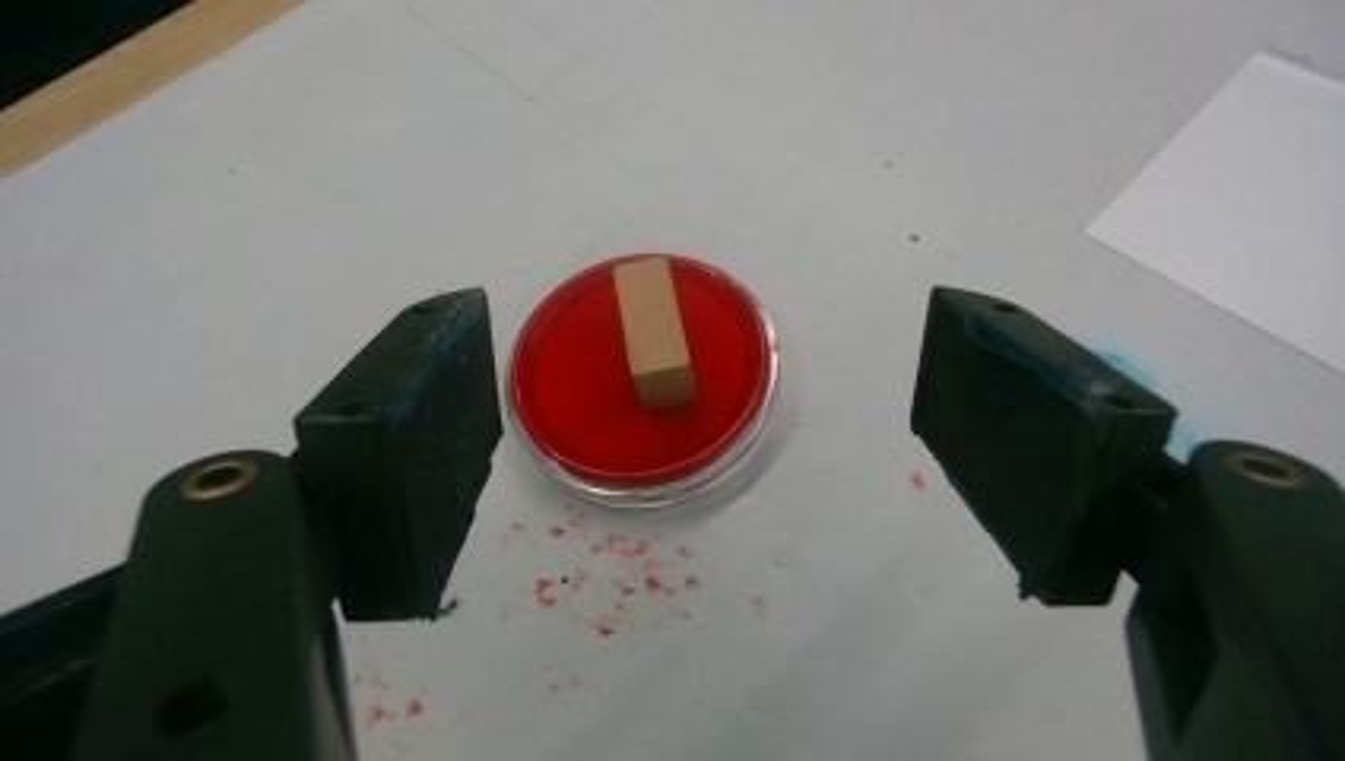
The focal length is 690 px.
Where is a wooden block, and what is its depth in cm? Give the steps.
Position in the image: (645, 293)
Edge pixels: (638, 262), (669, 408)
Span in the image = √((669 − 638)² + (408 − 262)²) = 149 px
Physical span ≈ 4.1 cm
Depth = focal length × physical span ÷ span in the image = 690 × 4.1 ÷ 149 = 19.0 cm
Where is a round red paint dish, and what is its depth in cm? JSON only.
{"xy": [636, 458], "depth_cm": 18.7}
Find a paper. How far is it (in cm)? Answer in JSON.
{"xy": [1226, 217], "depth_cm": 21.2}
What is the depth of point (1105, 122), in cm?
23.7
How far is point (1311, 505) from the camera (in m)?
0.07
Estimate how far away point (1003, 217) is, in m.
0.23
